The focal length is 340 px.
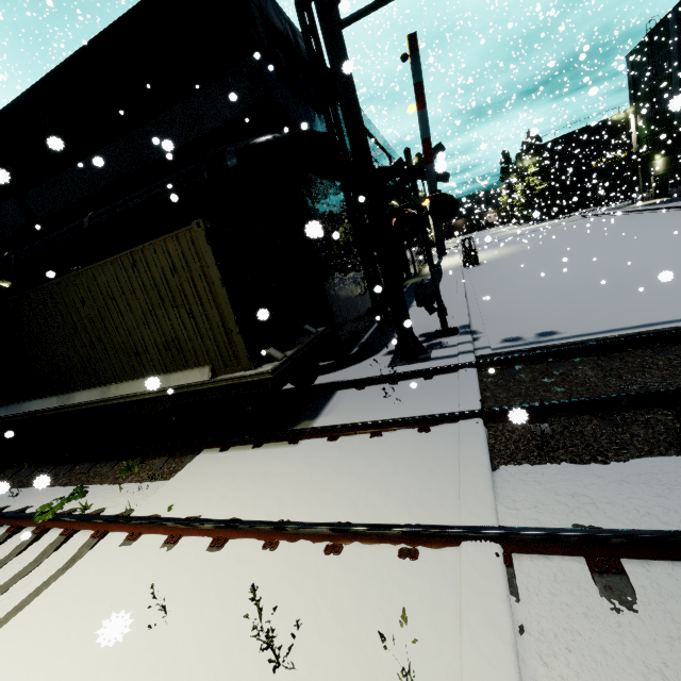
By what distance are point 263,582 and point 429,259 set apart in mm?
8352

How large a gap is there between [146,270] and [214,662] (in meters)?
5.74

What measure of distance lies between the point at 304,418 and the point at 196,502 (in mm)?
2529

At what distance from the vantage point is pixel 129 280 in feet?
21.0

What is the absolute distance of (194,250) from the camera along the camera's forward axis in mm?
5750

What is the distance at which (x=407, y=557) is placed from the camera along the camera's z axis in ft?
10.8

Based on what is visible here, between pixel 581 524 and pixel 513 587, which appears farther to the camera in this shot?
pixel 581 524

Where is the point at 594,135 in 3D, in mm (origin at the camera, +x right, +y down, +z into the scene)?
(38686, -31225, 51906)

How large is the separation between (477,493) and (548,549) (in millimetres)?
861

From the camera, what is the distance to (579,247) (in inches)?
818

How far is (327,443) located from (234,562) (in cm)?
235

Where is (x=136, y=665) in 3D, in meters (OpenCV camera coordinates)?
(-1.79, 2.85, 2.99)

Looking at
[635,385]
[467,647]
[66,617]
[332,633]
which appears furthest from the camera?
[635,385]

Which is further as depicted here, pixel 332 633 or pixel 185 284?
pixel 185 284

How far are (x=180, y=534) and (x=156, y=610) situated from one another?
1087 mm

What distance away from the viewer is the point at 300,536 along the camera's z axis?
3877 mm

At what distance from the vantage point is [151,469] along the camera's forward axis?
6.98 meters

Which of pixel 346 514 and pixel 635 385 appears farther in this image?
pixel 635 385

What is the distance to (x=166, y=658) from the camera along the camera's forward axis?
2.99 meters

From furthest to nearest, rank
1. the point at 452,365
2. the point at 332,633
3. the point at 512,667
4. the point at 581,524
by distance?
the point at 452,365 > the point at 581,524 > the point at 332,633 > the point at 512,667

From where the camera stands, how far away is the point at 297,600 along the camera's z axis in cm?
317

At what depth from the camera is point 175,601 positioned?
354 centimetres

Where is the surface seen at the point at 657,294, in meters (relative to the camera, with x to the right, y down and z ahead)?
(8.52, -1.25, 9.16)
